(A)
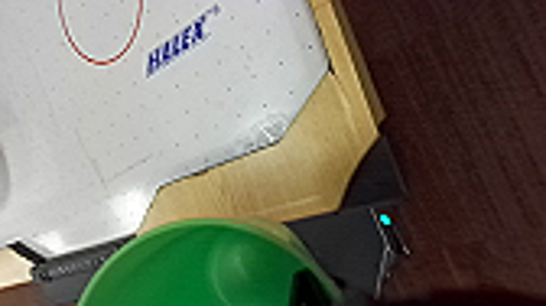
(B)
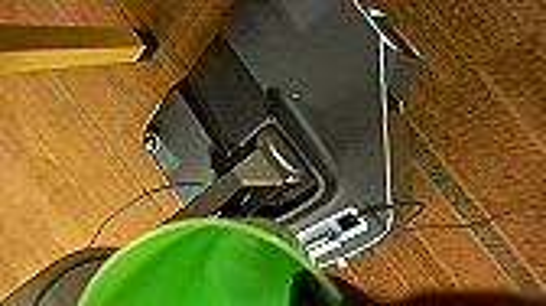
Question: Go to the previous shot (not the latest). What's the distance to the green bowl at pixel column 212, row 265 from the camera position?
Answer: It's 165 millimeters away.

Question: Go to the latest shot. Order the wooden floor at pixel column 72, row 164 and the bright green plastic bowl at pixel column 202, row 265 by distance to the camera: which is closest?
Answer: The bright green plastic bowl is closer.

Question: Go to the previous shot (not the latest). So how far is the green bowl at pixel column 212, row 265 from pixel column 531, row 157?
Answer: Looks like 987 millimeters.

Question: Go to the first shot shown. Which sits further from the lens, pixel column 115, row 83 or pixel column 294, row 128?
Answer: I think pixel column 115, row 83.

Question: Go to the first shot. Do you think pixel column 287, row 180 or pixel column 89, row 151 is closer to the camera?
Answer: The closer one is pixel column 287, row 180.

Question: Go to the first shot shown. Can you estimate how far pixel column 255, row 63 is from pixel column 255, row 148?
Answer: Roughly 69 millimeters in a straight line.

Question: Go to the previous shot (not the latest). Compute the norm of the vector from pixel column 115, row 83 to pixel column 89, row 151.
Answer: approx 90 millimeters

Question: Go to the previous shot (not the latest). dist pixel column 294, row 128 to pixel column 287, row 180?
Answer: Close to 42 millimeters.

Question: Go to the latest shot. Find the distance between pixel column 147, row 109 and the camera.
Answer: Depth: 1159 millimeters.

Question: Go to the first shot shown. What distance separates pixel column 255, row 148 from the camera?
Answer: About 247 millimeters from the camera.

